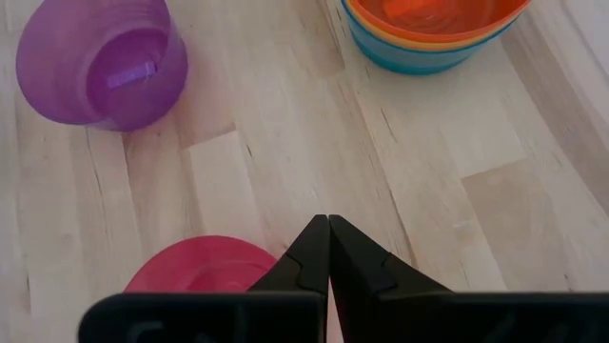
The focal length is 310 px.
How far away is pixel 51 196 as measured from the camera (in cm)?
24.2

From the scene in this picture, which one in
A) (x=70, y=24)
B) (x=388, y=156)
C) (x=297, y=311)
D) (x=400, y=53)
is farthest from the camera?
(x=70, y=24)

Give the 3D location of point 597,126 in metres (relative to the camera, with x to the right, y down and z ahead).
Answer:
(0.195, -0.031, 0.202)

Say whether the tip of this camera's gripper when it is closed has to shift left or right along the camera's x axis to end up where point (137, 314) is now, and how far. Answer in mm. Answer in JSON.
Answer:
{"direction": "left", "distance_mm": 30}

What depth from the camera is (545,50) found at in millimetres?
217

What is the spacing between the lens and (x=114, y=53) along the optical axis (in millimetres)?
260

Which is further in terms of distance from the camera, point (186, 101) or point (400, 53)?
point (186, 101)

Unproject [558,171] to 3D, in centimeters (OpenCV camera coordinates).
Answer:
(16.7, -0.1, 19.9)

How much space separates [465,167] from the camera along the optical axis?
0.207 m

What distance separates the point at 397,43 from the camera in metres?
0.181

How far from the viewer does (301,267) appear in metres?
0.068

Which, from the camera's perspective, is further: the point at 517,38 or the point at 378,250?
the point at 517,38

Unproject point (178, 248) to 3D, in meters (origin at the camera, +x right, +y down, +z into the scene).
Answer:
(-0.073, 0.044, 0.179)

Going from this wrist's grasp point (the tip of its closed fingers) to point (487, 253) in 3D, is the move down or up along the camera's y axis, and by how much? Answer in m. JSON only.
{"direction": "down", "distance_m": 0.033}

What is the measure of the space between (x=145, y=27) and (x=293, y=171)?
0.180 m

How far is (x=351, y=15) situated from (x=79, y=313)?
10.93 inches

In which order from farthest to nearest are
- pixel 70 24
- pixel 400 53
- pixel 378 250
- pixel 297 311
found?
pixel 70 24 → pixel 400 53 → pixel 378 250 → pixel 297 311

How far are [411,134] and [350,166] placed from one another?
0.048 m

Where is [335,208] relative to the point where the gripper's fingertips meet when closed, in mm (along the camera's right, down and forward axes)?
(12, 6, 104)

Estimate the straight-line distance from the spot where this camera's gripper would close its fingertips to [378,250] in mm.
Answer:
33

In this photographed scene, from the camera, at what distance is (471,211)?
0.660 ft

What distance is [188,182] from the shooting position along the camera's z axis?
231 mm

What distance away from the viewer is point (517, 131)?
20.8 cm

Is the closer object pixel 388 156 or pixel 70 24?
pixel 388 156

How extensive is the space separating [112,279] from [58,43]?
189mm

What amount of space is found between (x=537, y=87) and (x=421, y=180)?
4.14 inches

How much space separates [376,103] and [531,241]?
0.442 feet
